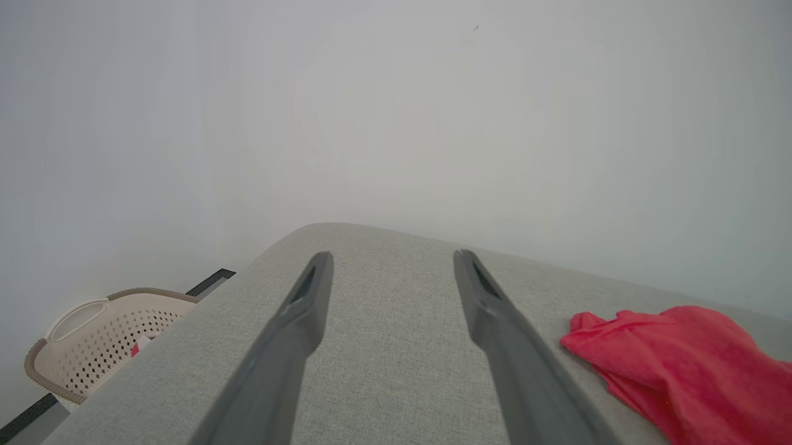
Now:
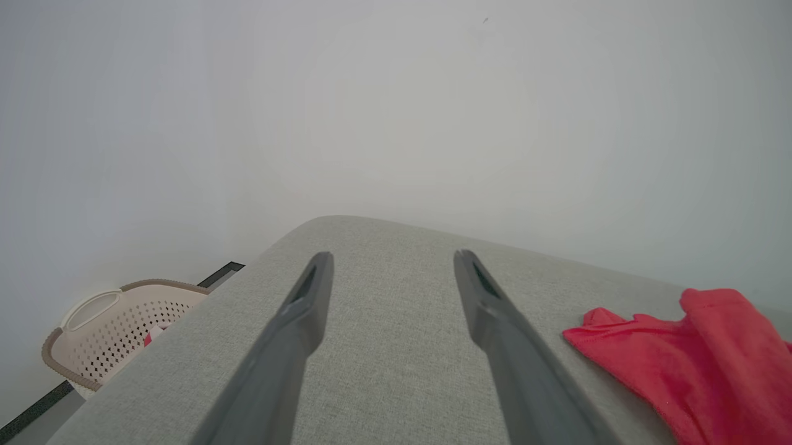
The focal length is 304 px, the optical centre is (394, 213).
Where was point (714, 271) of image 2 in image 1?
[705, 276]
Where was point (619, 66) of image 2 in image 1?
[608, 74]
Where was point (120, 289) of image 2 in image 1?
[107, 298]
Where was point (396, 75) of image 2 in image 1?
[387, 81]
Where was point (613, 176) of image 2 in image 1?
[604, 182]
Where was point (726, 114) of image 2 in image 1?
[715, 121]
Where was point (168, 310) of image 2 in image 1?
[156, 319]
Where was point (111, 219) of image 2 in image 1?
[97, 227]
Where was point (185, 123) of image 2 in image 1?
[175, 130]
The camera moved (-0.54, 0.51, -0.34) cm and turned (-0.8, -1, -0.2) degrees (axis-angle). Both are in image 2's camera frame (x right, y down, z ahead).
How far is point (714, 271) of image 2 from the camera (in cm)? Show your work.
Same point in image 1: (705, 276)
Lens distortion: too large to triangulate
Depth by eye ≈ 57.4 cm
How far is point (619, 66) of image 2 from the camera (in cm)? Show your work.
Same point in image 1: (608, 74)
Lens distortion: small
With the camera's turn undone = (608, 74) rotated by (0.8, 1, 0.2) degrees = (618, 68)
Parallax in y = 68 - 66 = 2 px, too small to triangulate
Depth by eye ≈ 48.3 cm
